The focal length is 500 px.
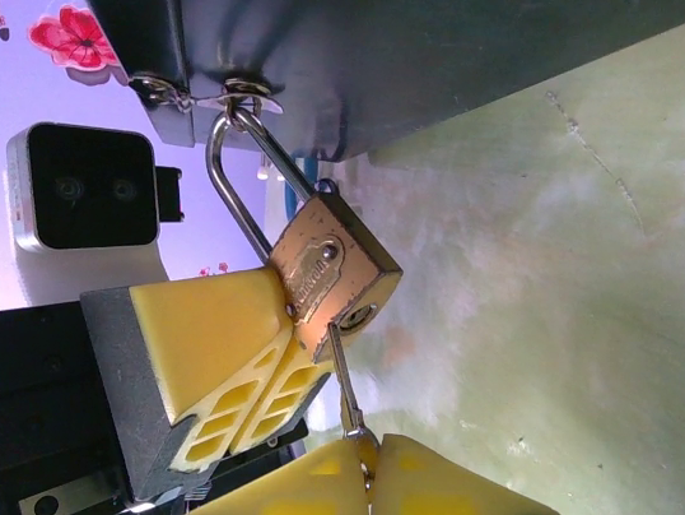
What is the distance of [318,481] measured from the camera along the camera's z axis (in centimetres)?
7.4

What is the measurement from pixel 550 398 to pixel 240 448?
88 mm

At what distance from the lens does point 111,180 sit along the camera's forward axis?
17.8 cm

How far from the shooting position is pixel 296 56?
0.102 meters

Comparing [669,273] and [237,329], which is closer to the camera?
[669,273]

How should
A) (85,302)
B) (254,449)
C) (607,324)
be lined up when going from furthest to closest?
(254,449) > (85,302) > (607,324)

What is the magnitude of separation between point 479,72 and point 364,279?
0.168ft

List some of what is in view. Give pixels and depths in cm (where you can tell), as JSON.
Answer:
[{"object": "padlock", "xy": [332, 272], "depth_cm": 10.8}, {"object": "hasp", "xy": [234, 92], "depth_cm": 12.5}, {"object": "key", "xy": [345, 391]}]

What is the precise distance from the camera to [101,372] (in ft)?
0.449

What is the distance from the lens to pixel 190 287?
0.118 metres

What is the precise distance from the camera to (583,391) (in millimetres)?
98

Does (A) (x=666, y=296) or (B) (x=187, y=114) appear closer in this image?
(A) (x=666, y=296)

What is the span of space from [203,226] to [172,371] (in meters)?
0.597

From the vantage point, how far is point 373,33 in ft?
0.292

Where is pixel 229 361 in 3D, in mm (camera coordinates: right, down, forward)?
(-26, 24, 113)

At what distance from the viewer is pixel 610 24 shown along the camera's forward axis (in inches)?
3.20

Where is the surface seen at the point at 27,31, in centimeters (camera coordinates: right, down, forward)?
(-37.2, -26.7, 59.9)

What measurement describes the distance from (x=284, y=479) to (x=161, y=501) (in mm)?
87
